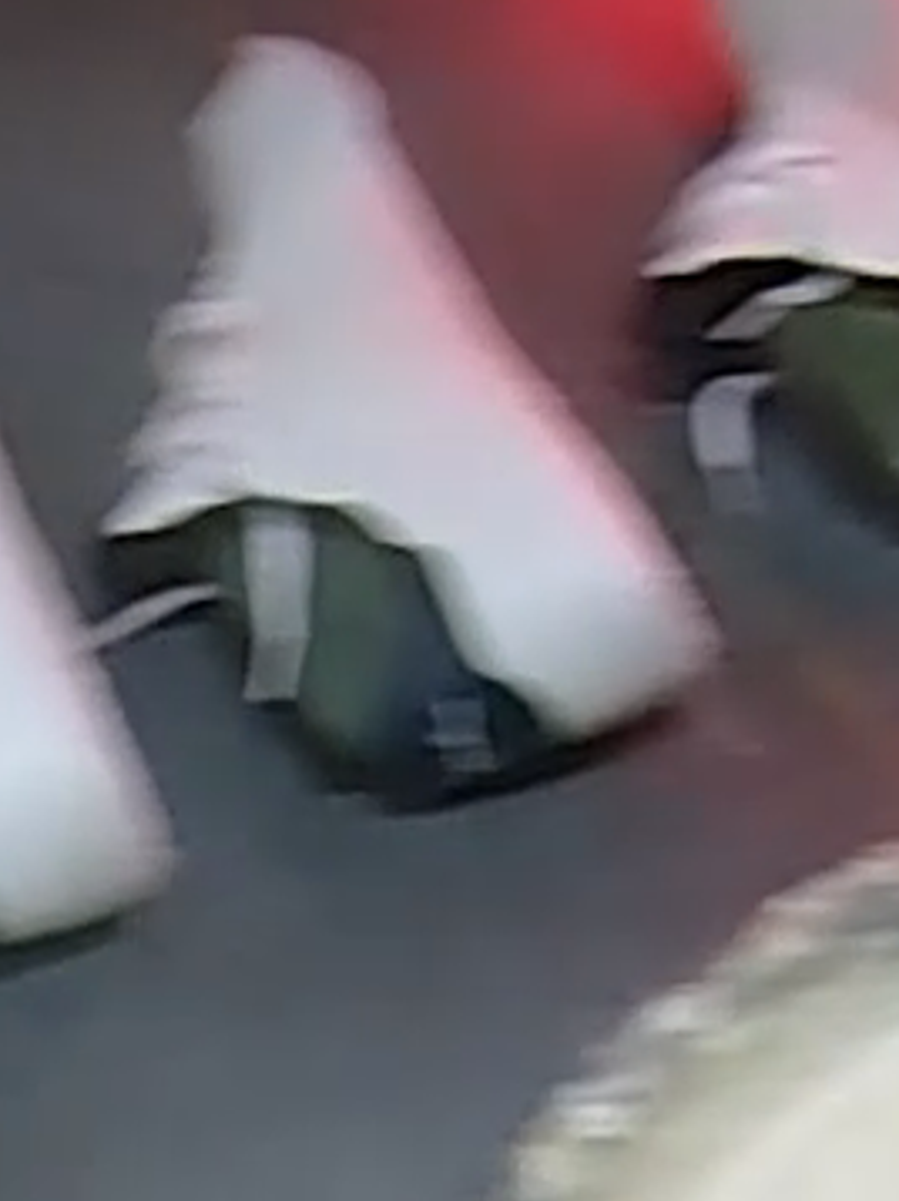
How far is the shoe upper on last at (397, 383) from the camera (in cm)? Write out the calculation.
Opposite edges: (232, 48), (659, 708)
Actual size ≈ 24.0 cm
Apparent size = sqrt((659 - 232)^2 + (708 - 48)^2) = 786 px
Focal length ≈ 2380 px
Distance = focal length * actual size / apparent size = 2380 * 24.0 / 786 = 72.7 cm
